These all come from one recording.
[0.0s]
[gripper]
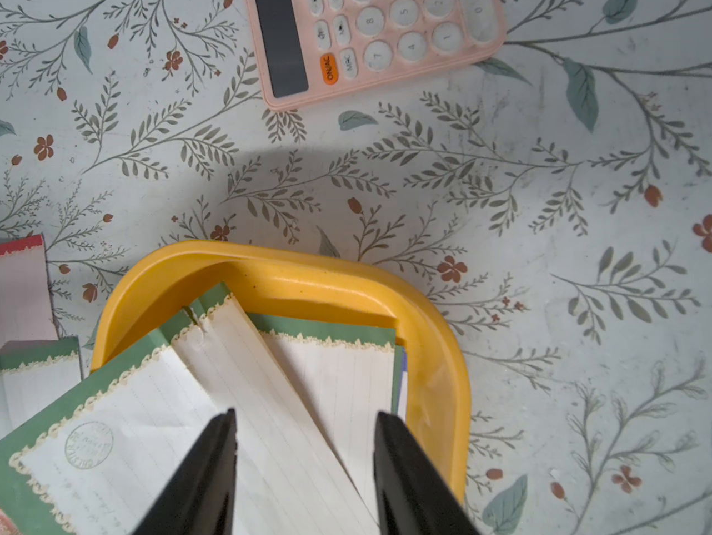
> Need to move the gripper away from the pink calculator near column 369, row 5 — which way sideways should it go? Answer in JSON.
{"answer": "left"}
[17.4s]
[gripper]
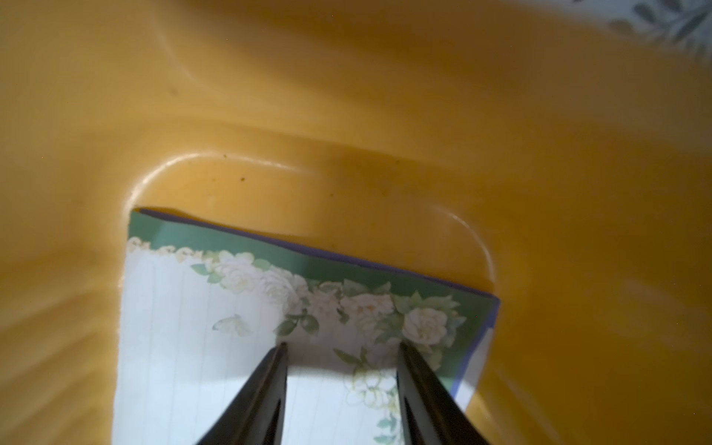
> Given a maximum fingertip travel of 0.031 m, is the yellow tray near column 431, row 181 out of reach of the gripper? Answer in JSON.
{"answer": true}
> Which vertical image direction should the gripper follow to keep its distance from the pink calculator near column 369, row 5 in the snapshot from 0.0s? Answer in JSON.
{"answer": "down"}
